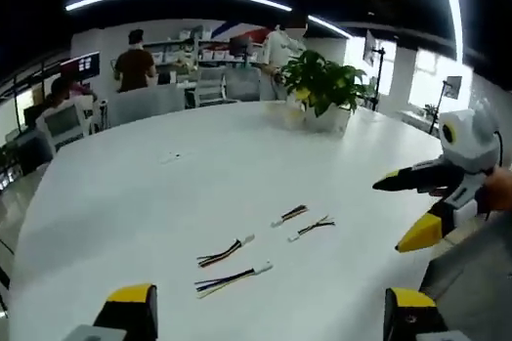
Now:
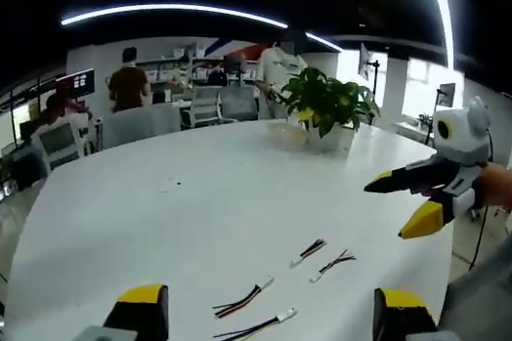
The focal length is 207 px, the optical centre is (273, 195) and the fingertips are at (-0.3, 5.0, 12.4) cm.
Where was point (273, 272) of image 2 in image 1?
[254, 230]
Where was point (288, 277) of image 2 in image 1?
[268, 234]
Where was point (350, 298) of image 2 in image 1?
[326, 258]
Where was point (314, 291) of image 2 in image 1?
[291, 249]
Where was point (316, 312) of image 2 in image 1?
[291, 267]
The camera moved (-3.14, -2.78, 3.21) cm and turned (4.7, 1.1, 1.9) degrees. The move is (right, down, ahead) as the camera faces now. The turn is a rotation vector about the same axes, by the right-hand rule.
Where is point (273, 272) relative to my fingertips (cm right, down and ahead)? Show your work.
Same point in image 1: (254, 230)
Lens distortion: too large to triangulate
Depth by eye ≈ 27.9 cm
Right of the camera ≈ 0.0 cm
Down from the camera ≈ 11.0 cm
Offset = (right, down, depth) - fingertips = (0.0, 11.0, 27.9) - (-0.3, 5.0, 12.4) = (0.3, 6.0, 15.5) cm
Between the fingers? no
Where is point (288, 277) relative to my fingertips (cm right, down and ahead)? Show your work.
Same point in image 1: (268, 234)
Lens distortion: too large to triangulate
Depth by eye ≈ 27.4 cm
Right of the camera ≈ 2.1 cm
Down from the camera ≈ 11.5 cm
Offset = (right, down, depth) - fingertips = (2.1, 11.5, 27.4) - (-0.3, 5.0, 12.4) = (2.4, 6.5, 15.0) cm
Between the fingers? no
